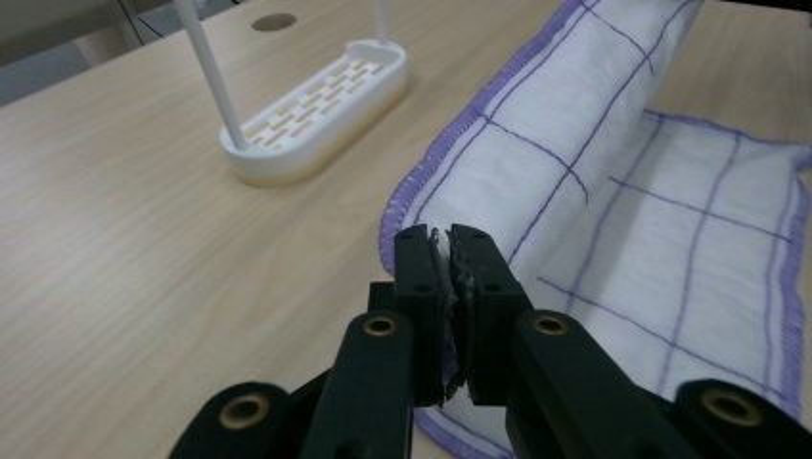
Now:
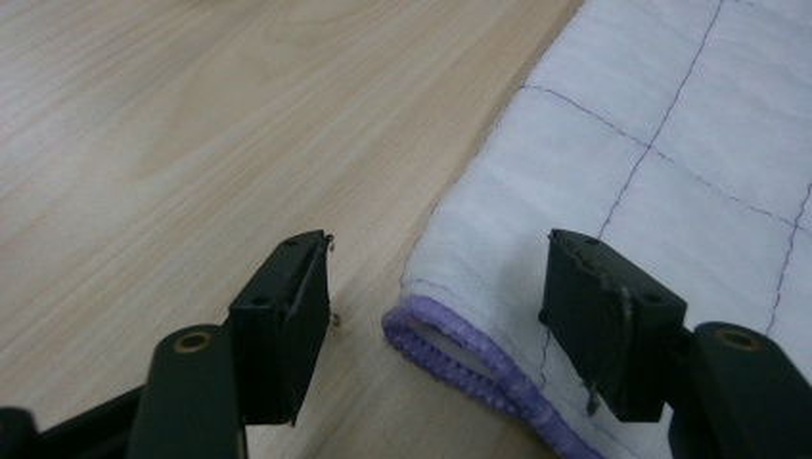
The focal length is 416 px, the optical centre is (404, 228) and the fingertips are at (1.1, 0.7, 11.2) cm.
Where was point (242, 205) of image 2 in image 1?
[318, 346]
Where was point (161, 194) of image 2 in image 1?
[262, 340]
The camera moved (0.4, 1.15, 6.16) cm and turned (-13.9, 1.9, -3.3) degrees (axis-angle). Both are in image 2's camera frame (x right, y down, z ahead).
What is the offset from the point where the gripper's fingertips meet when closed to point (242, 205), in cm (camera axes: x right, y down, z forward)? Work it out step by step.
Match in image 1: (318, 346)
Lens distortion: small
With the camera's turn undone = (318, 346) rotated by (13.9, -1.9, 3.3) degrees = (303, 237)
Disparity in x = 303 - 242 = 61 px
Pixels from centre = 303 - 404 = -101 px
Depth = (focal length * move right - pixels from centre * move ahead) / disparity = (416 * 0.4 - (-101) * 6.16) / 61 = (166.4 - (-622.16)) / 61 = 788.56 / 61 = 12.9 cm
Right of the camera = (x - centre x) * depth / focal length = (242 - 404) * 12.9 / 416 = -5.0 cm
Down from the camera = (y - centre y) * depth / focal length = (205 - 228) * 12.9 / 416 = -0.7 cm
From the fingertips = (right, down, depth) - fingertips = (-5.0, -0.7, 12.9) - (1.1, 0.7, 11.2) = (-6.1, -1.4, 1.7) cm
Would closing now pinch that exact spot? no
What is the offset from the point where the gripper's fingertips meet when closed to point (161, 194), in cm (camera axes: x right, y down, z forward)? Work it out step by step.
Match in image 1: (262, 340)
Lens distortion: small
With the camera's turn undone = (262, 340) rotated by (13.9, -1.9, 3.3) degrees = (248, 229)
Disparity in x = 248 - 161 = 87 px
Pixels from centre = 248 - 404 = -156 px
Depth = (focal length * move right - pixels from centre * move ahead) / disparity = (416 * 0.4 - (-156) * 6.16) / 87 = (166.4 - (-960.96)) / 87 = 1127.36 / 87 = 13.0 cm
Right of the camera = (x - centre x) * depth / focal length = (161 - 404) * 13.0 / 416 = -7.6 cm
Down from the camera = (y - centre y) * depth / focal length = (194 - 228) * 13.0 / 416 = -1.1 cm
From the fingertips = (right, down, depth) - fingertips = (-7.6, -1.1, 13.0) - (1.1, 0.7, 11.2) = (-8.7, -1.8, 1.8) cm
Would closing now pinch that exact spot? no
